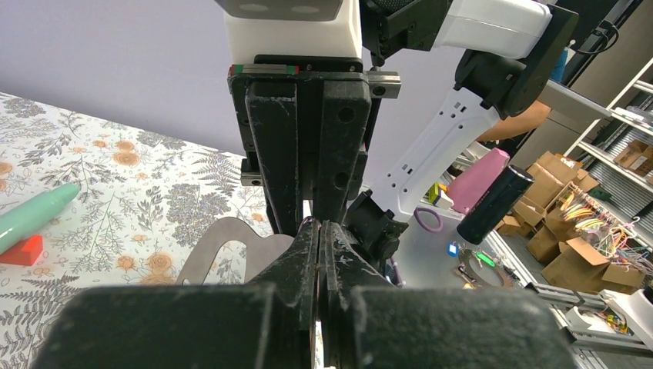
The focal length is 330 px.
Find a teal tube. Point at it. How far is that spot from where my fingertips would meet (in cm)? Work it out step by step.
Where the fingertips would meet: pixel (323, 229), depth ≈ 14.9 cm
Teal tube: pixel (28, 217), depth ≈ 37.7 cm
Forward = object depth - fingertip depth = 37.7 - 14.9 = 22.8 cm
Right of the fingertips ≈ -34.3 cm
Down from the fingertips ≈ 1.5 cm
Straight-line distance = √(forward² + right² + down²) = √(22.8² + (-34.3)² + 1.5²) = 41.2 cm
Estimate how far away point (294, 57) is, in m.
0.147
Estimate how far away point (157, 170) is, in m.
0.583
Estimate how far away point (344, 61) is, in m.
0.149
